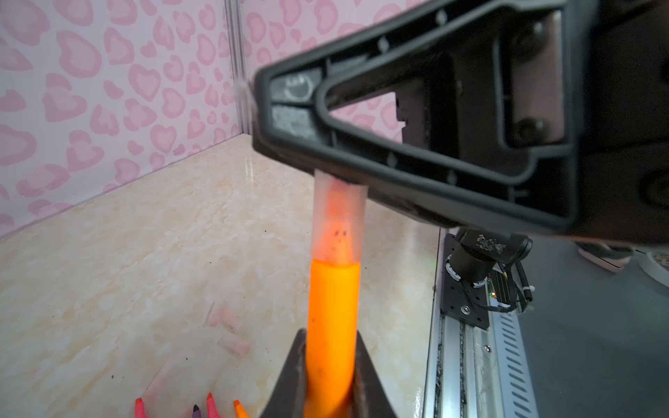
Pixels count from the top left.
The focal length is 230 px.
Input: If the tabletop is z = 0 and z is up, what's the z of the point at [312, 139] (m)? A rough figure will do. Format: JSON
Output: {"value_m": 0.31}
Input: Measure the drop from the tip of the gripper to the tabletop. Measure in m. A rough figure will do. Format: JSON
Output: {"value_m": 0.24}
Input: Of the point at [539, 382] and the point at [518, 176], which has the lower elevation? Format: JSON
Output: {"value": "point at [539, 382]"}
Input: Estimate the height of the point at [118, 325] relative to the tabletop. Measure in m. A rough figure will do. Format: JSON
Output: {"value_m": 0.00}
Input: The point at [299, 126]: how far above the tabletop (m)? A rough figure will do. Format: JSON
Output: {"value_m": 0.32}
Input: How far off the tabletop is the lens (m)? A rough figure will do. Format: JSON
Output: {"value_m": 0.34}
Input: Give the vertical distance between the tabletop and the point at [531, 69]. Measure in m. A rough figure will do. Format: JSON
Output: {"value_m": 0.33}
